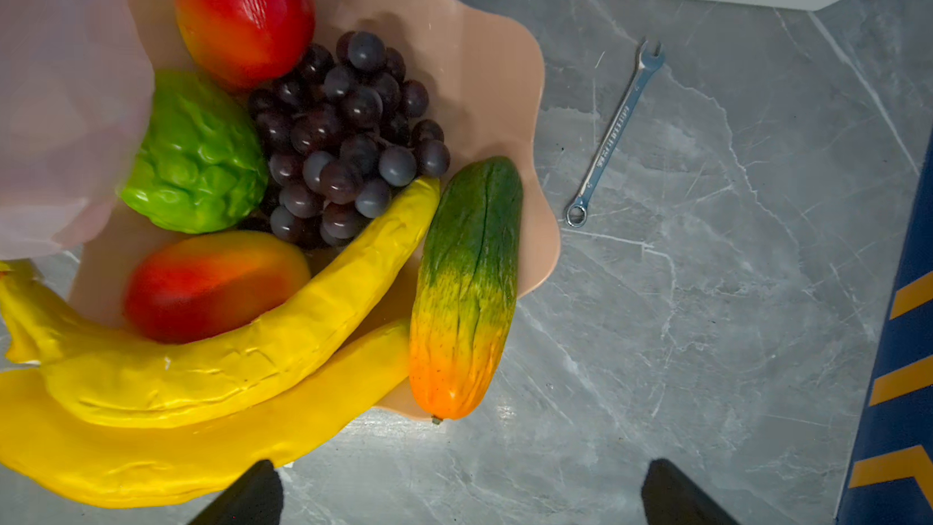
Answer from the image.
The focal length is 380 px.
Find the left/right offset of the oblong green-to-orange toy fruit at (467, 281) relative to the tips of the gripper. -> 2 mm right
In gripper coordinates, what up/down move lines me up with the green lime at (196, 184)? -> 42 mm up
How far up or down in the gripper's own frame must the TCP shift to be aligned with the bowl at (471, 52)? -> 90 mm up
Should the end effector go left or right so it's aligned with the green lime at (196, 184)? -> left
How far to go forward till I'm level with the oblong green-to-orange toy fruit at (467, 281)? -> approximately 91 mm
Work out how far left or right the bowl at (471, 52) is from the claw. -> 5 mm right
